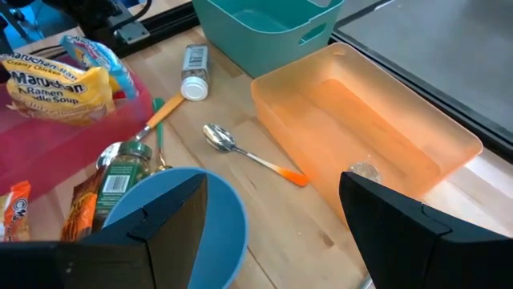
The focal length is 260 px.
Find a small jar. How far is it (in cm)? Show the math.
Location: (195, 71)
Edge pixels: (182, 72), (208, 72)
Size in the image = 208 - 182 = 26 px
True size: about 4.4 cm
Depth = focal length * true size / size in the image = 260 * 4.4 / 26 = 44.0 cm
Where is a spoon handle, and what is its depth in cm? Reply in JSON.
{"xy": [296, 177], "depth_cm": 36.3}
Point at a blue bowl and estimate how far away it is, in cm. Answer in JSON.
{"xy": [223, 244], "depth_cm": 29.9}
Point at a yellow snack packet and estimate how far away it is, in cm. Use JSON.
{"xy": [61, 93], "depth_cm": 33.6}
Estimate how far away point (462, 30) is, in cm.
195.9
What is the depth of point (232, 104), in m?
0.45
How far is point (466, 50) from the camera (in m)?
1.83
